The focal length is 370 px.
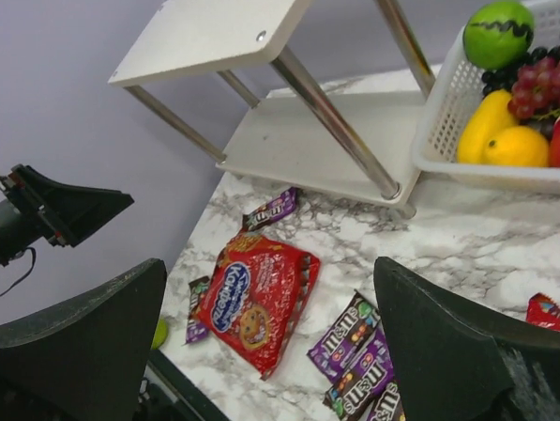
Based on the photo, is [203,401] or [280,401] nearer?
[280,401]

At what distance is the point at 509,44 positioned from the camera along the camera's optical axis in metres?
0.45

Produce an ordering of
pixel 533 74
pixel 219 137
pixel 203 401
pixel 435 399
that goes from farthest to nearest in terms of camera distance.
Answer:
pixel 219 137 → pixel 203 401 → pixel 533 74 → pixel 435 399

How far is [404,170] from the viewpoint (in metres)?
0.52

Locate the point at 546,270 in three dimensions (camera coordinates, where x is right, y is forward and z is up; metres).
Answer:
(0.302, 0.409, -0.067)

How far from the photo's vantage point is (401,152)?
0.54m

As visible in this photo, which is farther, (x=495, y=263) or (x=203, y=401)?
(x=203, y=401)

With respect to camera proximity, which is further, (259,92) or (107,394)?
(259,92)

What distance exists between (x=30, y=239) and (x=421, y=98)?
22.12 inches

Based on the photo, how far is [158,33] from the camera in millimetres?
617

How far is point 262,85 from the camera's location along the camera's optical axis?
103.2 centimetres

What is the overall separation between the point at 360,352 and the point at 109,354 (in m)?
0.44

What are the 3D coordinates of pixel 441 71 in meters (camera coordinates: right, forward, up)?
(0.224, 0.509, 0.192)

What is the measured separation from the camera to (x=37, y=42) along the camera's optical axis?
690 millimetres

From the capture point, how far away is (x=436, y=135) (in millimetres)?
491

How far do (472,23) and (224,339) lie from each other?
1.963 feet

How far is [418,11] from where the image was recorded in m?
0.61

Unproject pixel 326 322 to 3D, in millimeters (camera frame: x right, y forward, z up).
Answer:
(71, 555, -170)

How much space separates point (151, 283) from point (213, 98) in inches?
34.88

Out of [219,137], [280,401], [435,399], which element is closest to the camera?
[435,399]

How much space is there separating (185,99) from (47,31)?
299 millimetres

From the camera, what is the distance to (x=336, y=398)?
0.47 m

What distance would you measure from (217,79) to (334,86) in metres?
0.31
